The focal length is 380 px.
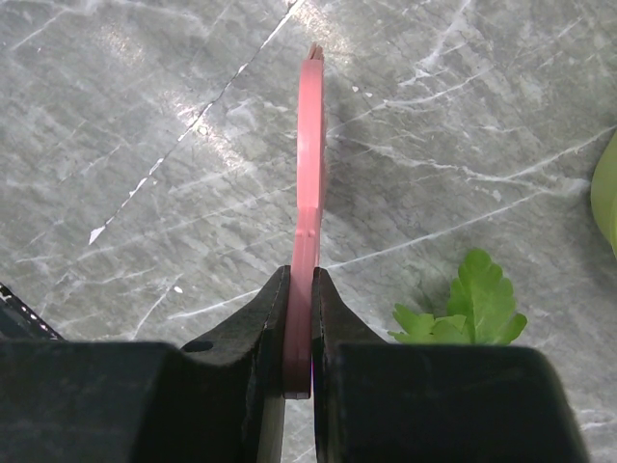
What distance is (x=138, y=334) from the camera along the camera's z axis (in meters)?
0.359

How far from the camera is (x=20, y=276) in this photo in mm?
357

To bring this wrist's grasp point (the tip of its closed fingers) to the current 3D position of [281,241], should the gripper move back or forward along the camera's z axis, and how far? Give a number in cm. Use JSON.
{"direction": "forward", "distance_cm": 16.5}

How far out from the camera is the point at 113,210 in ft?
1.068

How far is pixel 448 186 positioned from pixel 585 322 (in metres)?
0.160

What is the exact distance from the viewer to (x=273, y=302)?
0.102 metres

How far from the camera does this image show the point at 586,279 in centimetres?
29.3

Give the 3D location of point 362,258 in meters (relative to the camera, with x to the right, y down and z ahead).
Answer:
(0.038, 0.023, 0.311)

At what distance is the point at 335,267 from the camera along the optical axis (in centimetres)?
31.6

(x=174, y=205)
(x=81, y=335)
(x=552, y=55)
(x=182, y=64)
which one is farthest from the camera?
(x=81, y=335)

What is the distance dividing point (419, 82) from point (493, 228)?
0.123 m

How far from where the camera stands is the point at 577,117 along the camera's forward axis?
0.262 m

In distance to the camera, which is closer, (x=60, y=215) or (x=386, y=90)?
(x=386, y=90)

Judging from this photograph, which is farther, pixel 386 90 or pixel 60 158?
pixel 60 158

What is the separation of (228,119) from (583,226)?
0.282m

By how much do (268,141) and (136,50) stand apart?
0.121 m

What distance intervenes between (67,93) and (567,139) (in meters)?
0.382

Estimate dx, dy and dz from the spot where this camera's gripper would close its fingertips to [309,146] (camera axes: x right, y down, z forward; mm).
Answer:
(3, -52, 6)

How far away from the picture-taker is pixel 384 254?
0.307 meters

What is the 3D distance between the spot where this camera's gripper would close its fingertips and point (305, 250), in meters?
0.012

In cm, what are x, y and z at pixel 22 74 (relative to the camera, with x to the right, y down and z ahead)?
(-23.5, -12.4, 30.2)

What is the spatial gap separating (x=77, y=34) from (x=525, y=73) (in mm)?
331

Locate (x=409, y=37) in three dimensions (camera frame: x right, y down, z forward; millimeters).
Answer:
(65, -133, 261)

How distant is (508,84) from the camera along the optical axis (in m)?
0.262

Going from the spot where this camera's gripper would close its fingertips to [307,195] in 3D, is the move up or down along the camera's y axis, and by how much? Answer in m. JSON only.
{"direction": "up", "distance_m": 0.033}

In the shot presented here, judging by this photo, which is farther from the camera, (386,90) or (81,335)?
(81,335)

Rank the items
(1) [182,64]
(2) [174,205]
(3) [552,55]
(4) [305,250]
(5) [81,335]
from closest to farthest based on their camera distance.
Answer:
1. (4) [305,250]
2. (3) [552,55]
3. (1) [182,64]
4. (2) [174,205]
5. (5) [81,335]
